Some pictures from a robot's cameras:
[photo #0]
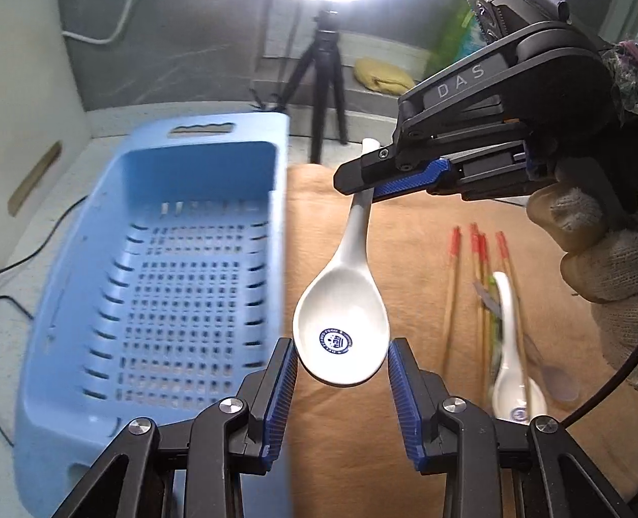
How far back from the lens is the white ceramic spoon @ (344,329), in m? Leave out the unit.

0.125

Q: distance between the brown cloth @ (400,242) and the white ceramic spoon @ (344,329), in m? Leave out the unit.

0.166

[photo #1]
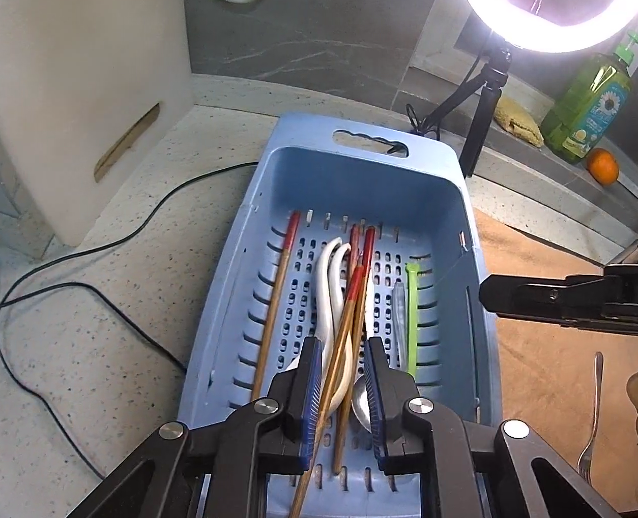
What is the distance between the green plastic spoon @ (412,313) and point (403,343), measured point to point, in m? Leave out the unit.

0.027

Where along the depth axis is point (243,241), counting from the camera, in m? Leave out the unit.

0.195

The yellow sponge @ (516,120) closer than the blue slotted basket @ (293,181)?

No

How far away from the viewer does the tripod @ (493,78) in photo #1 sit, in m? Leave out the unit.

0.258

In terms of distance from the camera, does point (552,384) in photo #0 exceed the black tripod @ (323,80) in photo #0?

No

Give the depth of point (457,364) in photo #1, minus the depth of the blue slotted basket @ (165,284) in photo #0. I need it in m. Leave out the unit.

-0.056

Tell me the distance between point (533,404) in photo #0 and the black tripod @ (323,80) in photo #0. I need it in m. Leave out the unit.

0.372

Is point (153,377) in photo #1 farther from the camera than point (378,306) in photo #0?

Yes

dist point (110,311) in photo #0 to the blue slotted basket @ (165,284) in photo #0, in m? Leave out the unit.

0.058

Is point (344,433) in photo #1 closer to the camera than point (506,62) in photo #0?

No

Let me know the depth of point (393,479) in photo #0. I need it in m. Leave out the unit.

0.152

